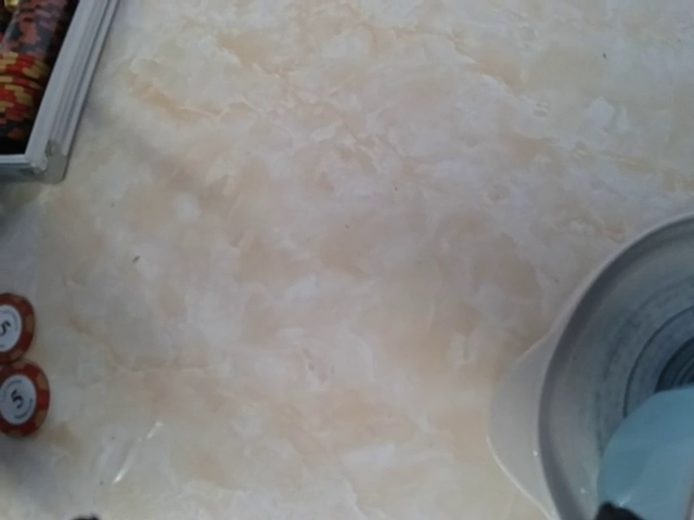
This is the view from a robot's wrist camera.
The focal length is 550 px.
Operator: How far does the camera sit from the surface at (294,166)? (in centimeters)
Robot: 27.8 cm.
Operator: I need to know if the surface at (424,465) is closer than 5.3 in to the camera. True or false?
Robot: False.
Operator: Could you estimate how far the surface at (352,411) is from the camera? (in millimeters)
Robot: 243 mm.
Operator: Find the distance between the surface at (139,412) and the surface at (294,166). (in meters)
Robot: 0.145 m.
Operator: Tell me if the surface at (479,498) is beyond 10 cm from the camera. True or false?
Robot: True.
